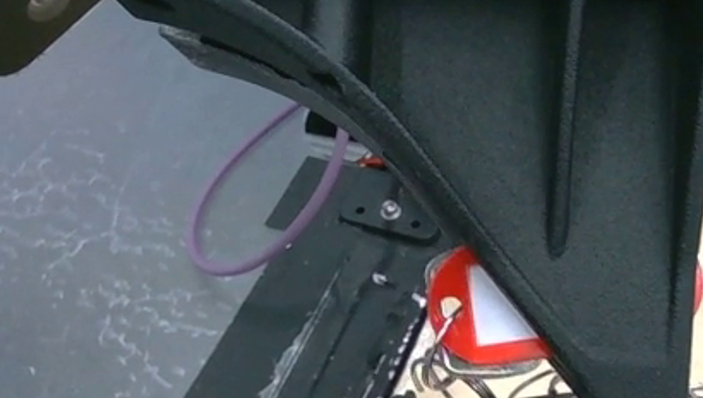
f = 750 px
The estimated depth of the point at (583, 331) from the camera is 12 cm.
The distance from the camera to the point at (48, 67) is 69 cm.
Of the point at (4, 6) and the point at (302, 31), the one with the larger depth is the point at (4, 6).
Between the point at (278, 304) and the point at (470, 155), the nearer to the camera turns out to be the point at (470, 155).
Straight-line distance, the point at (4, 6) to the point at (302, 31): 7 cm.
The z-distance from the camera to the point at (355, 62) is 12 cm.
